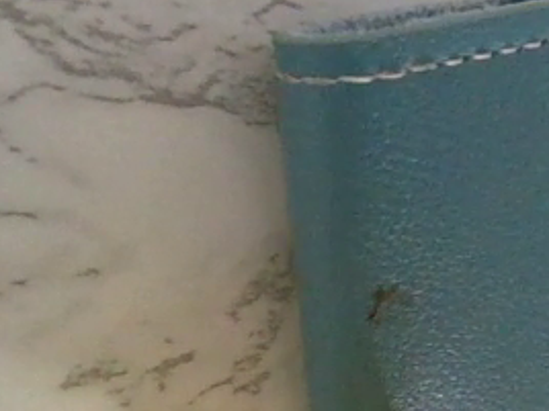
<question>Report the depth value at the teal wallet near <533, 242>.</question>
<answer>8.6 cm</answer>
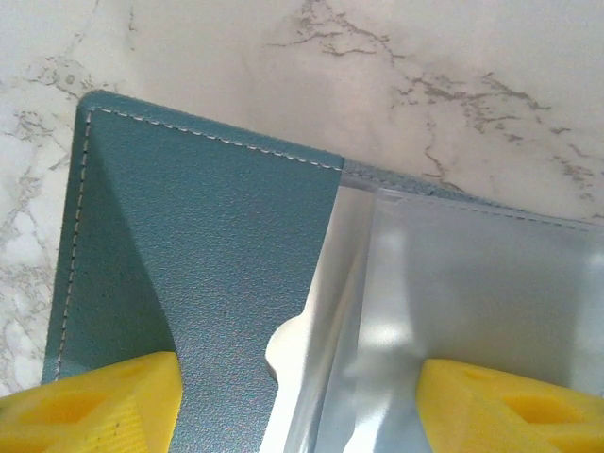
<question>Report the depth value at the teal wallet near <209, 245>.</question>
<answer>8.5 cm</answer>
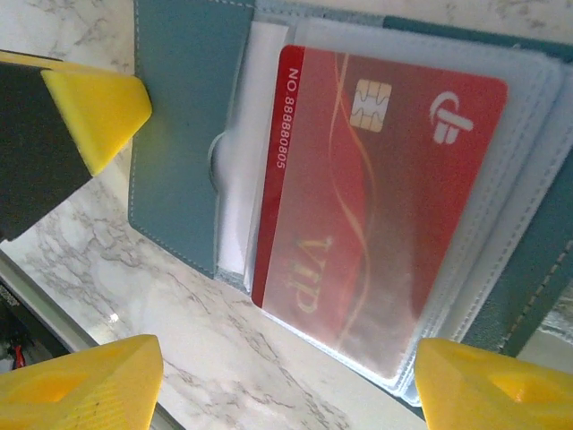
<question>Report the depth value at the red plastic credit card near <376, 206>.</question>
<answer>8.8 cm</answer>
